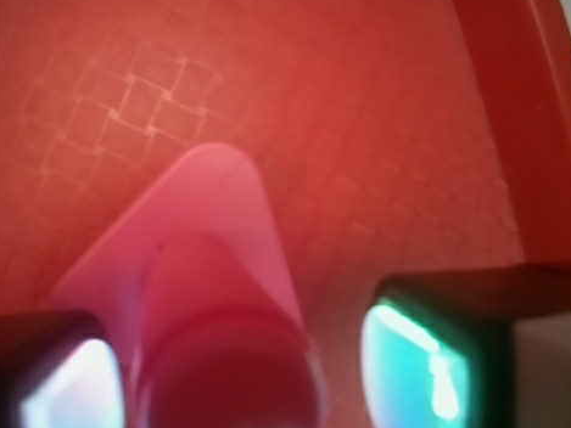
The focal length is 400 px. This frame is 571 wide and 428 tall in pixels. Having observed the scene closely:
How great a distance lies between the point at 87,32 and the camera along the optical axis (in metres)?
0.078

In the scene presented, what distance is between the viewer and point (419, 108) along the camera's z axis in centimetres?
10.1

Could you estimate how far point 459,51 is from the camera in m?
0.102

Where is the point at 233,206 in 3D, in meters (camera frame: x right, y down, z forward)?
(-0.012, -0.002, 0.089)

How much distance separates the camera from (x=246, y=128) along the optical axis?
0.292 ft

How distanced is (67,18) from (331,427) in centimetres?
11.4

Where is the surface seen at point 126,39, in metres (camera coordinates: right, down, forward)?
(-0.034, -0.037, 0.080)

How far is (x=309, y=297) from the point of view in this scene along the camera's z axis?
0.097 meters

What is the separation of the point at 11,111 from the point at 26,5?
2.2 centimetres

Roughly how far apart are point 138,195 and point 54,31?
3.9 centimetres

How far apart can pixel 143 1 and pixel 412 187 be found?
7.6 centimetres

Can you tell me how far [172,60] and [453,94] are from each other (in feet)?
0.229

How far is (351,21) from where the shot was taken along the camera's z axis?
0.093 meters

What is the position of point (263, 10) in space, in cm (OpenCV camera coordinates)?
(-0.5, -4.6, 8.8)

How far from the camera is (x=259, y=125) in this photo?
0.090 metres

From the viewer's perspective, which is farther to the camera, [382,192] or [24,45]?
[382,192]

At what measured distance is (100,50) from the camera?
7.9 centimetres

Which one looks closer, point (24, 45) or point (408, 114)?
point (24, 45)

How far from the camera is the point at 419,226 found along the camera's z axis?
4.07 inches
